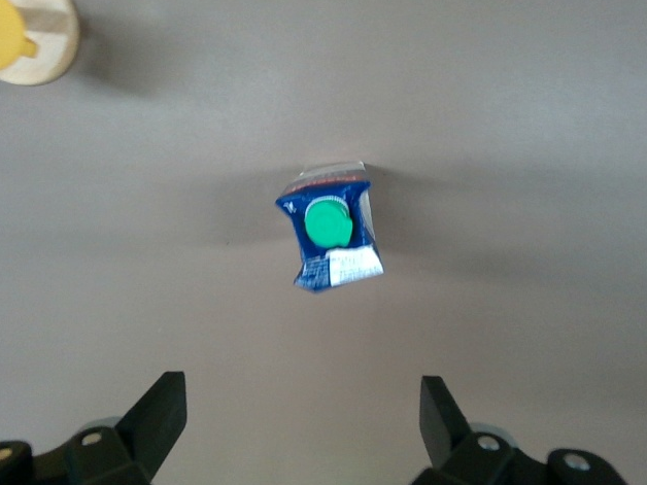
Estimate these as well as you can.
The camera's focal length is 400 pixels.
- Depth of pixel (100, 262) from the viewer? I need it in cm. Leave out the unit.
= 50.6
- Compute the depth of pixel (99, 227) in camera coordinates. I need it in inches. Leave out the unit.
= 19.5
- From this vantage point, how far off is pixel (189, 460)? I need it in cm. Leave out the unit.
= 58.0
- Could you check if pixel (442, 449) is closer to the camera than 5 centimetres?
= no
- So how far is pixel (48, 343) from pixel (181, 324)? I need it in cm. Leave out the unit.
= 18.8
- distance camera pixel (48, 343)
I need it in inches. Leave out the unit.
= 21.2
